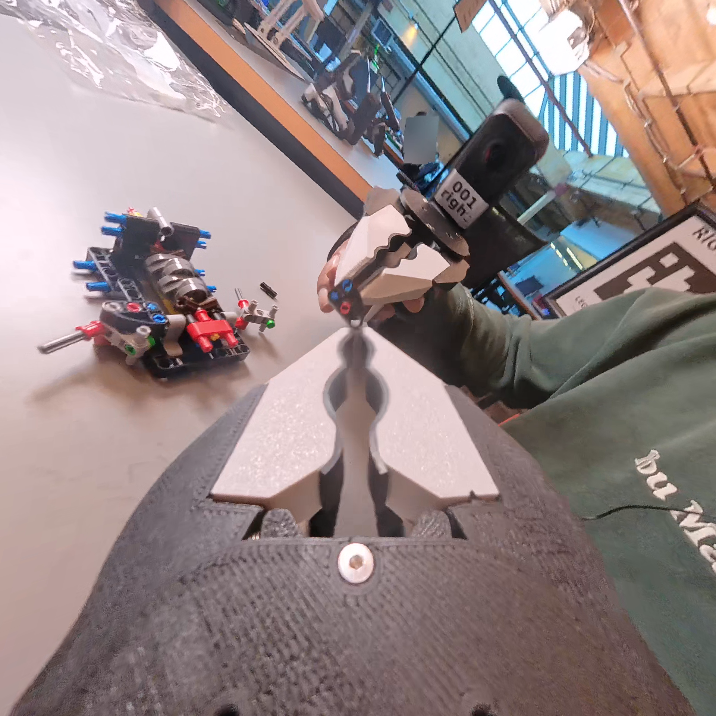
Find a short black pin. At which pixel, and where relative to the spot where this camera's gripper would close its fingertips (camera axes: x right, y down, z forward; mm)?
[268, 289], offset (-77, -45, 108)

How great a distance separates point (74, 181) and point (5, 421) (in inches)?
6.83

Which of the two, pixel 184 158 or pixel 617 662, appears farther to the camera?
pixel 184 158

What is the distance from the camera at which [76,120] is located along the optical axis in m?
0.233

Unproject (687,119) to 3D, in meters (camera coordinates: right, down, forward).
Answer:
(4.104, -2.979, 3.746)

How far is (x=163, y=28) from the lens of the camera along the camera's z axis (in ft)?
1.579

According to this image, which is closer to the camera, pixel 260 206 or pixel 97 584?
pixel 97 584

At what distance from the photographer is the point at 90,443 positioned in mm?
122

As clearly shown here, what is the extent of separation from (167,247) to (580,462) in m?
0.340

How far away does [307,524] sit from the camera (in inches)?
6.36

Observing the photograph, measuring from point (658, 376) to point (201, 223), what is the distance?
0.415 m

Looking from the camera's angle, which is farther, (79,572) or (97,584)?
(79,572)

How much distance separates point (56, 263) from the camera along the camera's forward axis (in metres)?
0.157

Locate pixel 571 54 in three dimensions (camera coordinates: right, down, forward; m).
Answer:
(2.328, -3.308, 3.276)

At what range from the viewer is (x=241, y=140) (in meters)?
0.447

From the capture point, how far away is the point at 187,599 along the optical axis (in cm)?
4.6

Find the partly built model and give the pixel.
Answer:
[162,298]

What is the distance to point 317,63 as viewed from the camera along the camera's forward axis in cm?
453.1

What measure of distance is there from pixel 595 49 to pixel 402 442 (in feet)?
19.364
